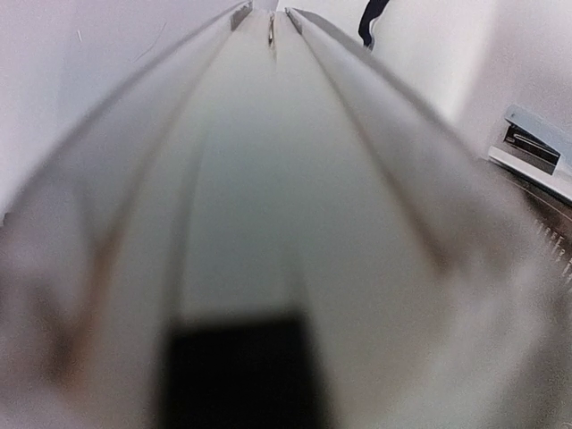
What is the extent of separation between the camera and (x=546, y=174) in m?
0.16

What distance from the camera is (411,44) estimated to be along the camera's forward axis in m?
0.31

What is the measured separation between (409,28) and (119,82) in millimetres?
616

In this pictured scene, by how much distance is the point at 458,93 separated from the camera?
0.26m

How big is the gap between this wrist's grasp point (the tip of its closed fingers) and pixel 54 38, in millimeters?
784

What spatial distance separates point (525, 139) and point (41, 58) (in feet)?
2.79

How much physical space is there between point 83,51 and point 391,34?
2.093ft

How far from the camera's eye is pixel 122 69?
0.59 m

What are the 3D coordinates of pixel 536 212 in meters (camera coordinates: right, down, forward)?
(0.197, -0.002, 0.179)

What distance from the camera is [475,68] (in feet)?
0.77

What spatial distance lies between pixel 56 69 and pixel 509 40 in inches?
31.89

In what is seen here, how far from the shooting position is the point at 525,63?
189 millimetres

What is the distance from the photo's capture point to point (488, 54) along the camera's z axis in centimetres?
22.1

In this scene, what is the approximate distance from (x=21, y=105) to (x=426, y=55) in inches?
31.77

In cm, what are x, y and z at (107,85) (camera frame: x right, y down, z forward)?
(-39.9, -30.2, 59.6)

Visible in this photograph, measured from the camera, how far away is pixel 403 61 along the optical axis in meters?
0.32

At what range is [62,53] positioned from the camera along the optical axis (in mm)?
510

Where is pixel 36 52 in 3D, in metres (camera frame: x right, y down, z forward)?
(-0.553, -0.370, 0.477)

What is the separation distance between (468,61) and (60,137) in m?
0.80
